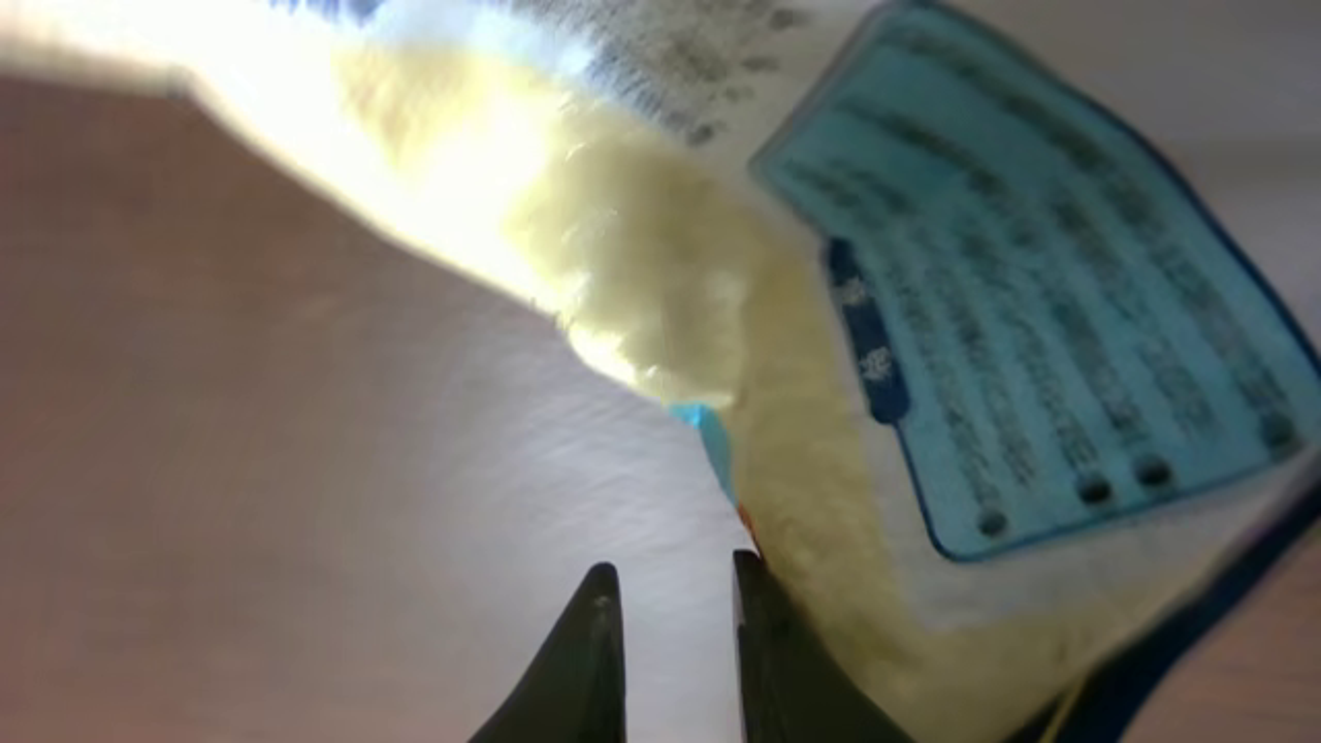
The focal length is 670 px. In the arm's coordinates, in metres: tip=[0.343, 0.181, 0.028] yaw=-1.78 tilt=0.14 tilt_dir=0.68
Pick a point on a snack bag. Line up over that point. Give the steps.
Snack bag: at (841, 217)
Going straight down, the gripper lands at: (677, 481)
Offset right in the image ≈ 0.026 m
Offset up in the image ≈ 0.052 m
Image right, in the arm's axes = (cos(yaw), sin(yaw)) = (cos(-1.78), sin(-1.78)) = (-0.208, -0.978)
Image up, in the arm's axes = (-sin(yaw), cos(yaw)) = (0.978, -0.208)
Move = offset right × image right + offset up × image up = 0.026 × (-0.208, -0.978) + 0.052 × (0.978, -0.208) = (0.045, -0.036) m
New position = tip + move = (0.343, 0.181) + (0.045, -0.036) = (0.388, 0.145) m
Distance to move = √(0.045² + (-0.036)²) = 0.058 m
Lined up already (within 0.02 m)? 0.058 ≥ 0.02, so no
